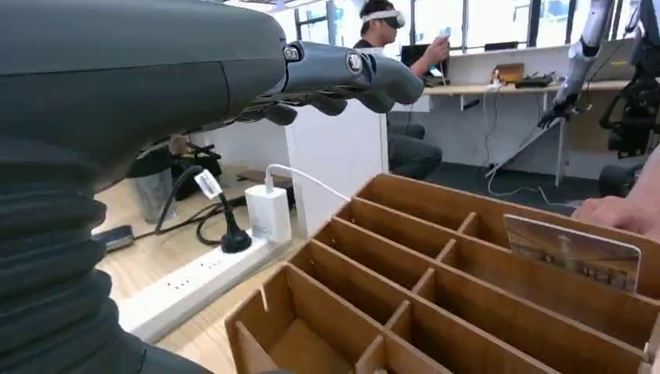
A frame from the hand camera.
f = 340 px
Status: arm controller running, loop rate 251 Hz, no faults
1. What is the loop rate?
251 Hz
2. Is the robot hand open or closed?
The hand looks open, with its fingers stretched out.
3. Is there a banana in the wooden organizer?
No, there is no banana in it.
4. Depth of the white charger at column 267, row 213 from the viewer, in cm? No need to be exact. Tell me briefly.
Roughly 41 centimeters from the viewpoint.
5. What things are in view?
Robot hand, wooden divided box, card, power strip, charger, cables, person in headset
